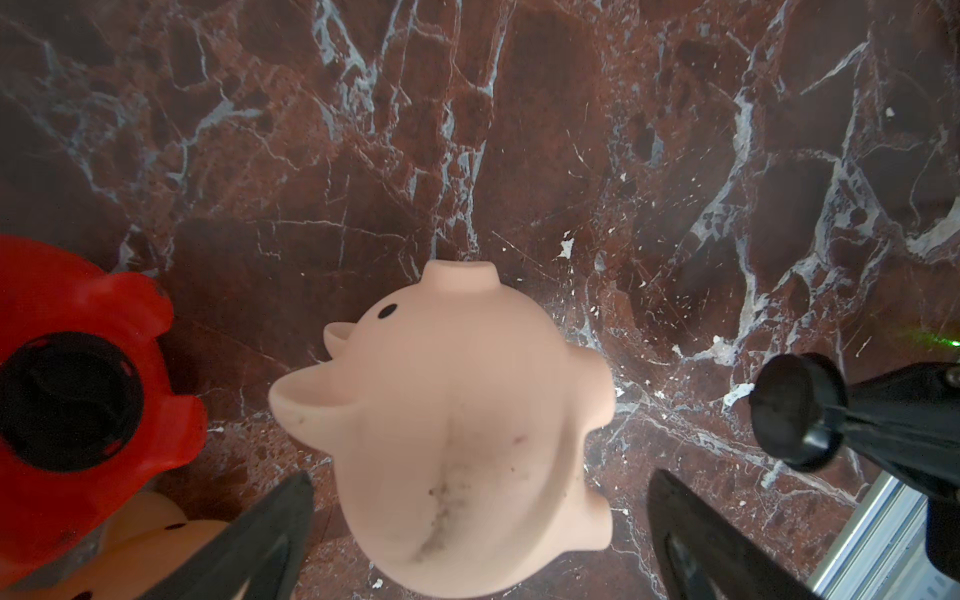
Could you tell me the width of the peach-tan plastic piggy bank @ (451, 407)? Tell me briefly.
Approximately 9.7 cm.
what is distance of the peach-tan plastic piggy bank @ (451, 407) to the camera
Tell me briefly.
Close to 9.7 cm.
